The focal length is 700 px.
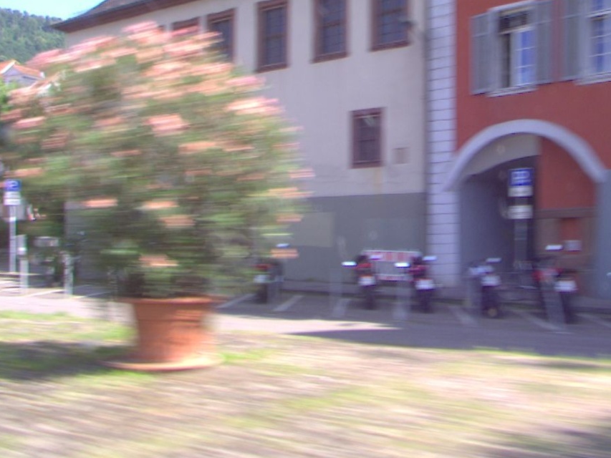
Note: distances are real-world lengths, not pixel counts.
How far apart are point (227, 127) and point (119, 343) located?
3.03 metres

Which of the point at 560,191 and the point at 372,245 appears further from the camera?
the point at 372,245

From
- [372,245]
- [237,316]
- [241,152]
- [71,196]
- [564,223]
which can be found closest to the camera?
[71,196]

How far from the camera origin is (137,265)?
580 cm

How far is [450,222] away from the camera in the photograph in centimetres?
1971

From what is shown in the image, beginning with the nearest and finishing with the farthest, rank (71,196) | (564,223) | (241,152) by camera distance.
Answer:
(71,196), (241,152), (564,223)

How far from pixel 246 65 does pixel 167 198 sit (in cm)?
131

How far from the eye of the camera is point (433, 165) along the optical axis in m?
19.9

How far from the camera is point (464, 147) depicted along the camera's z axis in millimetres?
19241

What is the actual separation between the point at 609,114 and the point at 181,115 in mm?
13511

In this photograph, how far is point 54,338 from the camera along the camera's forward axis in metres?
8.25

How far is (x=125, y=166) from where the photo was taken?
5518 millimetres

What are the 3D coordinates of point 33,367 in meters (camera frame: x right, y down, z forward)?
(-2.20, 1.11, 6.38)

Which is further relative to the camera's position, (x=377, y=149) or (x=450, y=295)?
(x=377, y=149)

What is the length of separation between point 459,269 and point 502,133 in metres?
3.96

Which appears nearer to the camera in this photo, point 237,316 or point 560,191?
point 237,316

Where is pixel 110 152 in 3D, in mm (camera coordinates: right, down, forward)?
(-1457, -565, 5830)

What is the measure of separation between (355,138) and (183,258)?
16.0 m

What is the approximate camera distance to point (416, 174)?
20336 mm

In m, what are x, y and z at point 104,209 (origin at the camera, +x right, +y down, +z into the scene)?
(-1.41, -0.14, 5.48)

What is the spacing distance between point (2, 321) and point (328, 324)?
540 centimetres

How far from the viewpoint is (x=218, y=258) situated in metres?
6.48

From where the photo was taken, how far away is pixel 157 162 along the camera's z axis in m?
5.91
